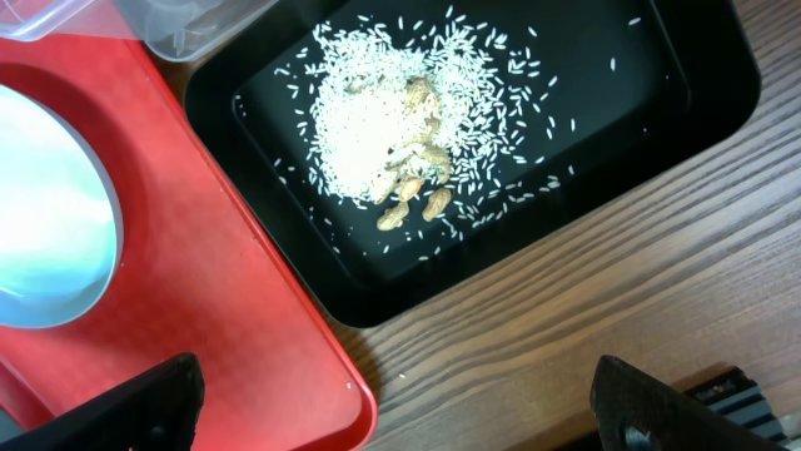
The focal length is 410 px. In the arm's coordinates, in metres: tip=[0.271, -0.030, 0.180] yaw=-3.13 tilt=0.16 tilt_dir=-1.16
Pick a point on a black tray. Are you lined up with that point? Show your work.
Black tray: pixel (660, 108)
Spot straight below the gripper: (415, 198)
Error right in the image ≈ 0.149 m
Error up in the image ≈ 0.060 m
Image right, in the arm's axes = (cos(yaw), sin(yaw)) = (cos(-3.13), sin(-3.13)) = (-1.000, -0.012)
Image up, in the arm's axes = (-sin(yaw), cos(yaw)) = (0.012, -1.000)
Move = error right × image right + error up × image up = 0.149 × (-1.000, -0.012) + 0.060 × (0.012, -1.000) = (-0.148, -0.062) m
Goal = tip + move = (0.271, -0.030) + (-0.148, -0.062) = (0.123, -0.092) m
Distance to move = √((-0.148)² + (-0.062)²) = 0.160 m
Lined up (within 0.02 m)? 0.160 ≥ 0.02, so no
